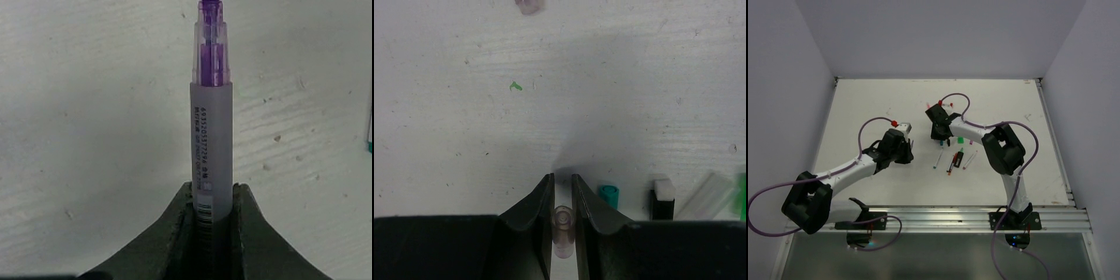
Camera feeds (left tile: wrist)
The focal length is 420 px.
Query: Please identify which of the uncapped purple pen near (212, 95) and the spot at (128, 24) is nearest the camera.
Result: The uncapped purple pen near (212, 95).
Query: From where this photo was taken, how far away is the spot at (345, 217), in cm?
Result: 21.9 cm.
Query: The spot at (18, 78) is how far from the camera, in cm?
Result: 18.0 cm.
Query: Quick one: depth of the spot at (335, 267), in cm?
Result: 22.3 cm.
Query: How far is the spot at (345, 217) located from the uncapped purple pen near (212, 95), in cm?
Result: 15.2 cm.
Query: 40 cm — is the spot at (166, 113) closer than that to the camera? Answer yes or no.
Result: Yes.
